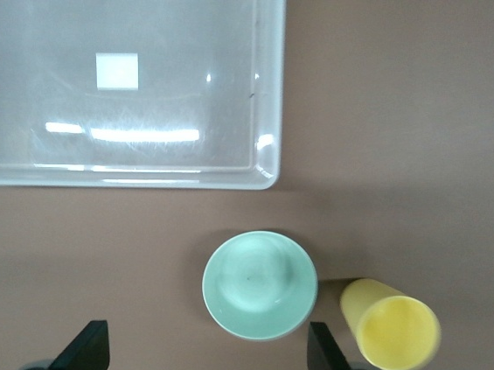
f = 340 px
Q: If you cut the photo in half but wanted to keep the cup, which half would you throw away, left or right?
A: left
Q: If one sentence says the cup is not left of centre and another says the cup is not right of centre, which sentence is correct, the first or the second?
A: the first
